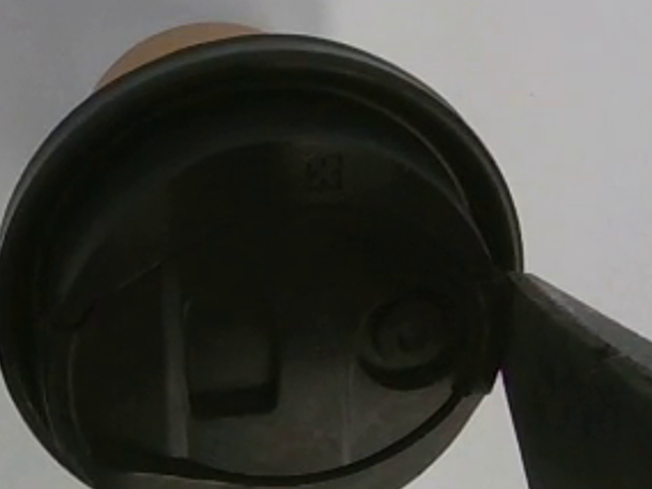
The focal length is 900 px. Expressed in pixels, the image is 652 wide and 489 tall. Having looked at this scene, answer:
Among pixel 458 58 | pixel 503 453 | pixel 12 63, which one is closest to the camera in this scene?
pixel 12 63

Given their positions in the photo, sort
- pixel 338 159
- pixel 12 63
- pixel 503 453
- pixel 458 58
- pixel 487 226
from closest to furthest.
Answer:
1. pixel 338 159
2. pixel 487 226
3. pixel 12 63
4. pixel 458 58
5. pixel 503 453

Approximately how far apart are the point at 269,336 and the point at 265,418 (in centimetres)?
1.6

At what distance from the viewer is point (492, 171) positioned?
0.495 ft

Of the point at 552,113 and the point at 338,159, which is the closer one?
the point at 338,159

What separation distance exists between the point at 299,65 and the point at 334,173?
0.017 m

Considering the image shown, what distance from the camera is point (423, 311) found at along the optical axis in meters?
0.145

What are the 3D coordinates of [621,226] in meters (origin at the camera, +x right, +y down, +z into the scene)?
(0.085, -0.006, 0.270)

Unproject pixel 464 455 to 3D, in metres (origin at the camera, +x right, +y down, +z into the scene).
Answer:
(0.044, 0.067, 0.296)

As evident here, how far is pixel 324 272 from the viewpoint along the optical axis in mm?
137

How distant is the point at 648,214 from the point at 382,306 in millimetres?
154

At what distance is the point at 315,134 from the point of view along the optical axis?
0.129m

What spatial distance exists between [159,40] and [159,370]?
0.334 ft

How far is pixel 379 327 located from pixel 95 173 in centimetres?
5.0

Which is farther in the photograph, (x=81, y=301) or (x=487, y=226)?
(x=487, y=226)

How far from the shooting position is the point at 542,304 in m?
0.131

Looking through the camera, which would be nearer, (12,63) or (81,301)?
(81,301)

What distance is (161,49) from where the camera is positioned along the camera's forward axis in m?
0.208

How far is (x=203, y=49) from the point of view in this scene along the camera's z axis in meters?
0.133

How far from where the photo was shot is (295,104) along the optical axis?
0.132 meters

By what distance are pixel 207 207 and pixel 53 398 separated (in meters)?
0.040

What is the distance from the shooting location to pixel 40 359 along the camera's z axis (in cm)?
13.8

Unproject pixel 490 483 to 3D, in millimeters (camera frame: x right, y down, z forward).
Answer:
(53, 77, 303)
